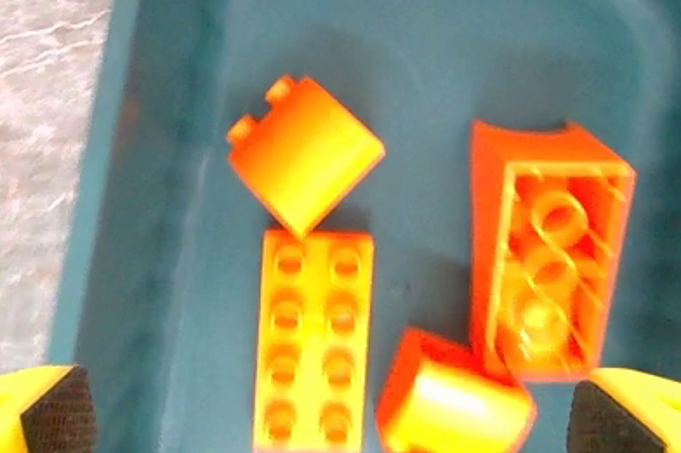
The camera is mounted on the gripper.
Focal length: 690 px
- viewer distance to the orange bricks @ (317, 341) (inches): 7.7
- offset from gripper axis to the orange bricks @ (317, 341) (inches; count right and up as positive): (-0.1, -2.5)
